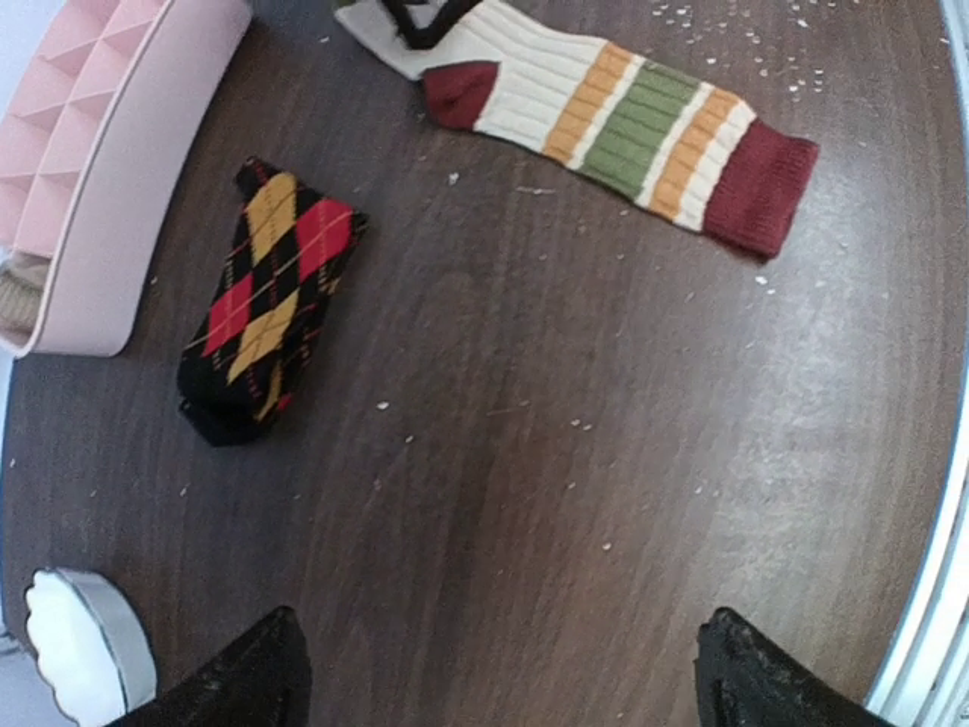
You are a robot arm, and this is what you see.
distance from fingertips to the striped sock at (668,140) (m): 0.230
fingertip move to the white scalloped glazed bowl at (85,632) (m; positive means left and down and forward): [+0.285, +0.171, +0.082]
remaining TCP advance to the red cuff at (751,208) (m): 0.162
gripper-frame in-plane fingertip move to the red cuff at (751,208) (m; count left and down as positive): [-0.116, -0.073]
